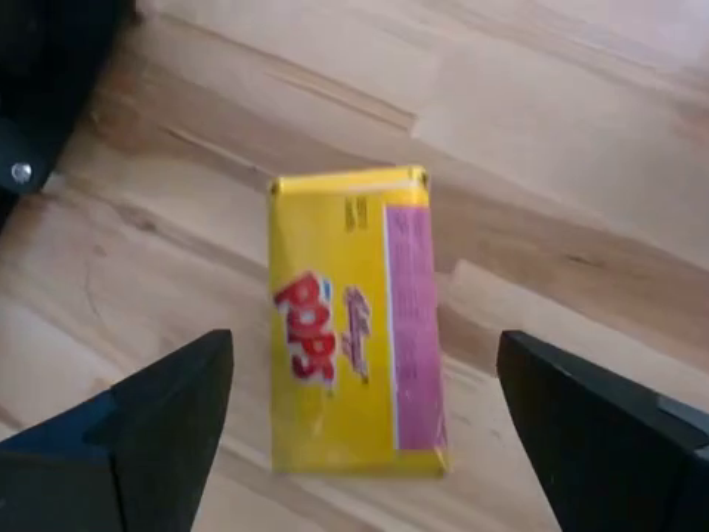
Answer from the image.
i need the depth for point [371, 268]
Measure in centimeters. approx. 11.0 cm
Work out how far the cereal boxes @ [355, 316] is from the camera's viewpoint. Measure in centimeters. approx. 10.9 cm
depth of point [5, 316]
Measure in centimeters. approx. 24.0 cm
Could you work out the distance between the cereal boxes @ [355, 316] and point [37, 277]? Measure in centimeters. approx. 21.2 cm
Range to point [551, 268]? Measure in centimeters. approx. 23.2 cm
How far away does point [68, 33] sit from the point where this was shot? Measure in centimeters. approx. 22.4 cm
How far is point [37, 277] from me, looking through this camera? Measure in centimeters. approx. 24.1 cm
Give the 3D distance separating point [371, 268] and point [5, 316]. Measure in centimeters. approx. 23.0 cm
